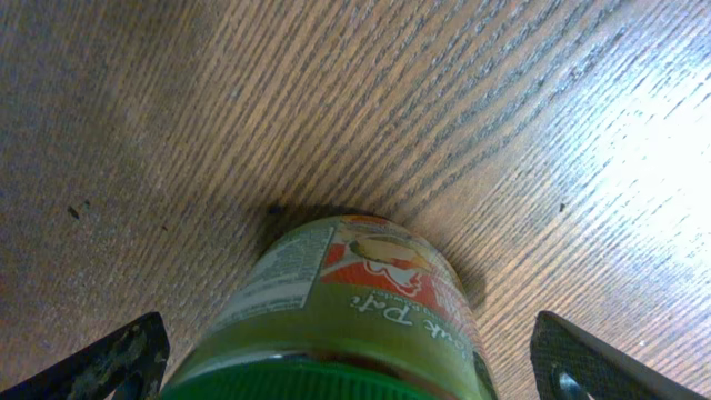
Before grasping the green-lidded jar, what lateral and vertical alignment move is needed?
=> left 0.1 centimeters, up 2.6 centimeters
